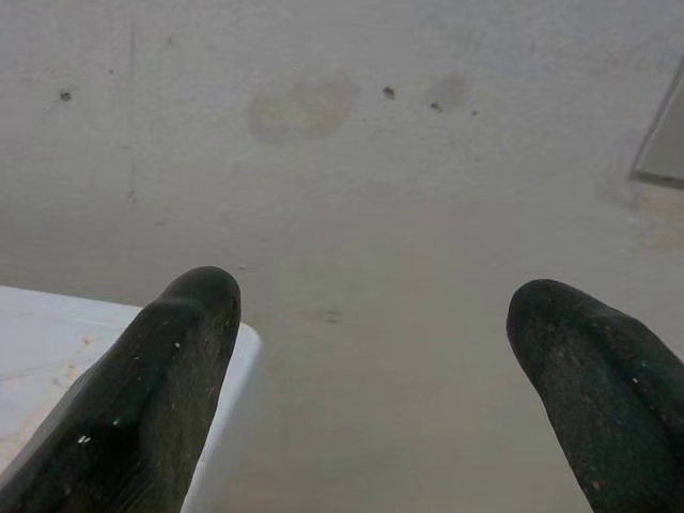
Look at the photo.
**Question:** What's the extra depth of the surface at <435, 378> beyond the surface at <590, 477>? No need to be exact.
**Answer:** 33cm

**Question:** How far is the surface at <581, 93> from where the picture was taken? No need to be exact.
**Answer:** 30cm

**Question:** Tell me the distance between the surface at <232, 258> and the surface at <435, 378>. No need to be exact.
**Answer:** 22cm

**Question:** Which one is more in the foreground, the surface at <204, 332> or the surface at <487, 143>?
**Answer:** the surface at <204, 332>

